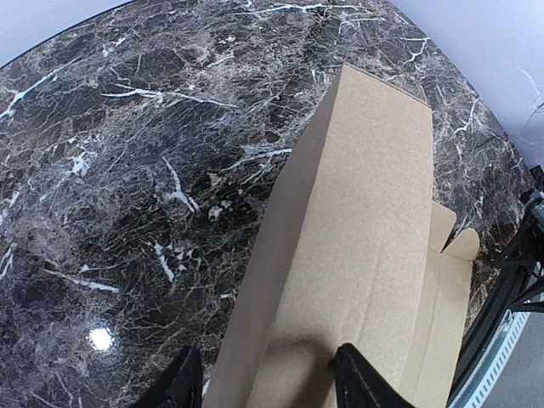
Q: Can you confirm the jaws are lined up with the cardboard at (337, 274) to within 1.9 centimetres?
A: no
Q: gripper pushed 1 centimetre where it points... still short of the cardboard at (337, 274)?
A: yes
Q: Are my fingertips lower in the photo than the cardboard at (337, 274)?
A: yes
